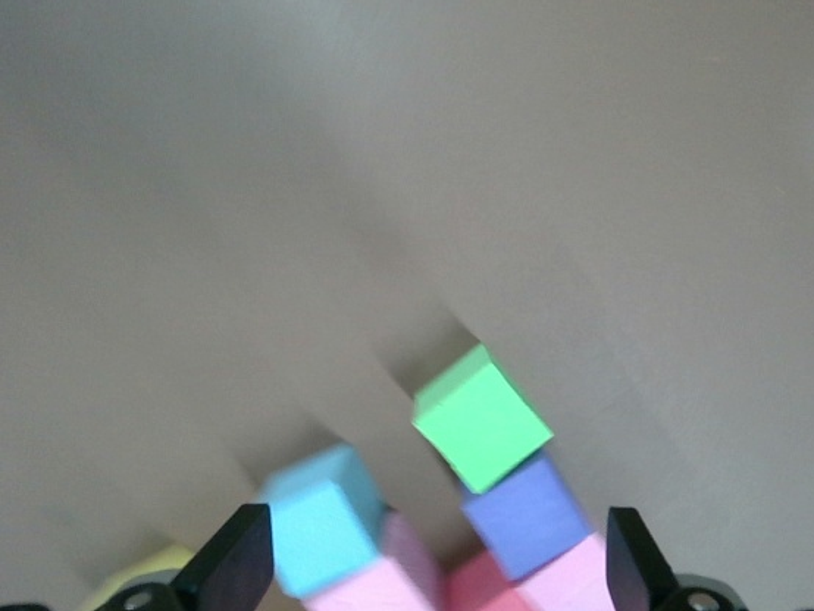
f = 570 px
The sideways correction needed to align the end effector with the green block at (482, 416) is 15 mm right.
The green block at (482, 416) lies ahead of the gripper tips, along the gripper axis, by 168 mm.
